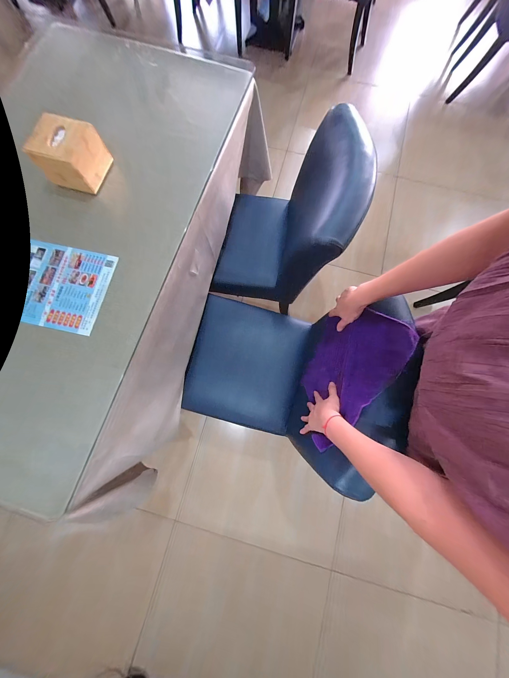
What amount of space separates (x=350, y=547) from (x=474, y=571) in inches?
47.96

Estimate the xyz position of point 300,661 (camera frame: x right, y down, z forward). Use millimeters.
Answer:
(229, 1607, 1096)

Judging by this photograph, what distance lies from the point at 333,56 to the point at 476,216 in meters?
1.68

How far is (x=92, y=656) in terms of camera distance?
99.8cm

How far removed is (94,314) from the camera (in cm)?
51.8

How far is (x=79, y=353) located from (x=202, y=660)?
1.59 metres

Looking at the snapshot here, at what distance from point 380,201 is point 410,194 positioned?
8.56 inches

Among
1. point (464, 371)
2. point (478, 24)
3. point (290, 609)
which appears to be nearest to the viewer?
point (464, 371)

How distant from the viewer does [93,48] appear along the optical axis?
69.3 cm

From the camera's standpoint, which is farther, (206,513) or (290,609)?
(290,609)

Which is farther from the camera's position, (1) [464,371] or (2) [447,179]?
(2) [447,179]

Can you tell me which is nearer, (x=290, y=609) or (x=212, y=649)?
(x=212, y=649)

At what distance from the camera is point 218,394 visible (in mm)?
835

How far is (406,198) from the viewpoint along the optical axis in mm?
1535

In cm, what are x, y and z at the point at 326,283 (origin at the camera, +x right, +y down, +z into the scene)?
(41.7, -32.4, 127.9)

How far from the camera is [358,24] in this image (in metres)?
1.49

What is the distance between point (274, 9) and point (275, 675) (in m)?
3.90

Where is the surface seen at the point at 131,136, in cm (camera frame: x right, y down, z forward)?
(-46.9, -77.3, 84.1)

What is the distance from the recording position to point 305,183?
749 mm

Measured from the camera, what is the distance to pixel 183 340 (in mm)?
745

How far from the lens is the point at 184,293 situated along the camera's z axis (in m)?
0.67

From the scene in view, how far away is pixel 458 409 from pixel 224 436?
1.13 m

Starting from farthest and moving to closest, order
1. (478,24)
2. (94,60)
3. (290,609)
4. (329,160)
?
(478,24) > (290,609) > (94,60) > (329,160)
